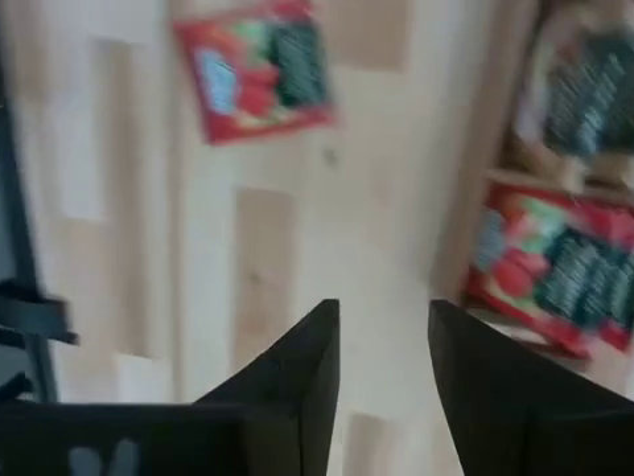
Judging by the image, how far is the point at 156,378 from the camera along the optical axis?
32.4 cm

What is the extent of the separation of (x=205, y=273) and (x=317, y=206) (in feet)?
0.292

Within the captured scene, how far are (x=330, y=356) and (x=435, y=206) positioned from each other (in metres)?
0.176

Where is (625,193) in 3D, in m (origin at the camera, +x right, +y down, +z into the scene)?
(0.123, -0.018, 0.162)

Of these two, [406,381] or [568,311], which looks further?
[406,381]

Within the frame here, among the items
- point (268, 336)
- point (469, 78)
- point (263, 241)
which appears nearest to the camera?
point (469, 78)

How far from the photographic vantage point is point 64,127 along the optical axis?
270 millimetres

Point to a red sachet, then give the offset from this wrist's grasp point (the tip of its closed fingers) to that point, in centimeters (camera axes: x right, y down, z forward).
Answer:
(568, 265), offset (9.4, -0.7, 7.5)

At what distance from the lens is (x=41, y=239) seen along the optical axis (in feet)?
0.988

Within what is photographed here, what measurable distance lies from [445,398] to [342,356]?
0.200 m

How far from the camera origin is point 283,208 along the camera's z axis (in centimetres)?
26.0

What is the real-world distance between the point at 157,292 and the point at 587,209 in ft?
0.850

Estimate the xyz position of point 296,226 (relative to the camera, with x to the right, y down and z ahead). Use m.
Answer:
(-0.012, -0.007, 0.262)

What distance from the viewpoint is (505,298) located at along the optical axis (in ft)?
0.681

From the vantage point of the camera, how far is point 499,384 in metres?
0.065

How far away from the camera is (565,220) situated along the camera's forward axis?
179 millimetres

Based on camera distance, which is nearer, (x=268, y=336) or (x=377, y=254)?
(x=377, y=254)

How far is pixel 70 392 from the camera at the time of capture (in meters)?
0.345
